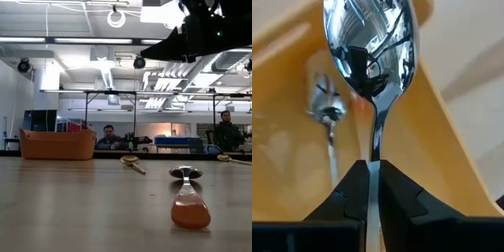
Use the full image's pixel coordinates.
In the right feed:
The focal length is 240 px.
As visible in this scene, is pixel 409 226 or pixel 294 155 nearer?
pixel 409 226

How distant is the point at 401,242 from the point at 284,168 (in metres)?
0.135

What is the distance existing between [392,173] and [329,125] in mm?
100

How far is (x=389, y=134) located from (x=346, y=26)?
12.2cm

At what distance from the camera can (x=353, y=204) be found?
65 mm

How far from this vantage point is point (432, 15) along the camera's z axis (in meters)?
0.193

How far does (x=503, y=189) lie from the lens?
26.0 centimetres

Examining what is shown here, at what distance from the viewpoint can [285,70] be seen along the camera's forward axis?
0.165m

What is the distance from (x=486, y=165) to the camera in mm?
245

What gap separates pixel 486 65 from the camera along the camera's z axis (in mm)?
220

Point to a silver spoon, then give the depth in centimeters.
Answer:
(369,40), 8.6 centimeters

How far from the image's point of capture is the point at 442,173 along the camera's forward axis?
209 millimetres

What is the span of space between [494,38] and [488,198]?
133 millimetres

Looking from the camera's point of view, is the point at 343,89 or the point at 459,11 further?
the point at 459,11

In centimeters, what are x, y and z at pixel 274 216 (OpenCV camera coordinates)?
(-7.9, 6.9, 17.3)

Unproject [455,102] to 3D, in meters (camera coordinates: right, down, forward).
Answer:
(0.066, -0.020, 0.217)

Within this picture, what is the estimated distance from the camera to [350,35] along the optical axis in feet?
0.280
